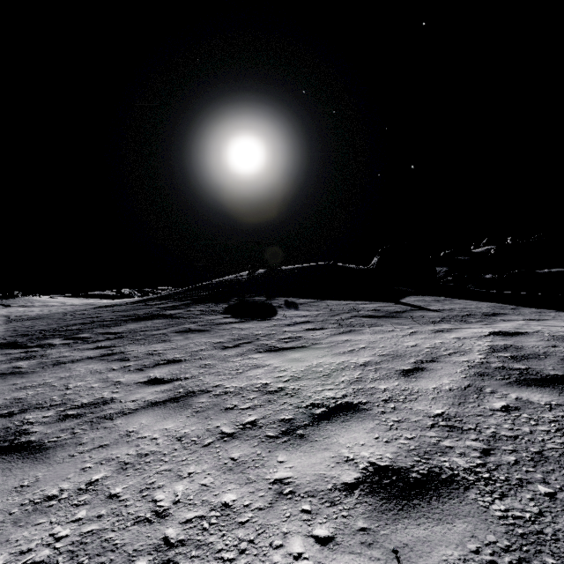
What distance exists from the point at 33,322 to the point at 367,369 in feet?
57.3

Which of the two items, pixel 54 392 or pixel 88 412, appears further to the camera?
pixel 54 392

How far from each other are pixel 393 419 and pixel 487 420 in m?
0.73

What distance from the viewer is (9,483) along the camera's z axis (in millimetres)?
2363

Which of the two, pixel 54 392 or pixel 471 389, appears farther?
pixel 54 392

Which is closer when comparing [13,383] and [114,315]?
[13,383]

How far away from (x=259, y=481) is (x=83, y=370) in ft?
17.8

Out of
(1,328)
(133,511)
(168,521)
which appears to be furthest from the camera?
(1,328)

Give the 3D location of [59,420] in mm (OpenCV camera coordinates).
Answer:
(-2853, 1779, 3615)

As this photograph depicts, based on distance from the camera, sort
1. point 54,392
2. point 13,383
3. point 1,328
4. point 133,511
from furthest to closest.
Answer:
point 1,328 → point 13,383 → point 54,392 → point 133,511

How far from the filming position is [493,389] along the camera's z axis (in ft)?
9.25

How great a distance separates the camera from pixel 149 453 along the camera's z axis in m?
2.51

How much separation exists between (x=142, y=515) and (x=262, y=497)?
0.77 meters

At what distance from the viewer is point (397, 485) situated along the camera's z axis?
1750 millimetres

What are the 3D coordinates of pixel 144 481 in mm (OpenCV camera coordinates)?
(-1033, 1504, 2125)

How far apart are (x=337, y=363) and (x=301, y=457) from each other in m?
2.27

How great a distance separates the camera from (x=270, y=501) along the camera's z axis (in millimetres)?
1748

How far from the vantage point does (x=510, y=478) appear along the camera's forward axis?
1.72 meters

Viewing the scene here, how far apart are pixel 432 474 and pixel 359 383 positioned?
158cm

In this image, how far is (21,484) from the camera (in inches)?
91.5

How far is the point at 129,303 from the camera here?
18250 millimetres

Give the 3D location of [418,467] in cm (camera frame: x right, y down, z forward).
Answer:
(91, 124, 188)

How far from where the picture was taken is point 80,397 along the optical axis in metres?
4.31
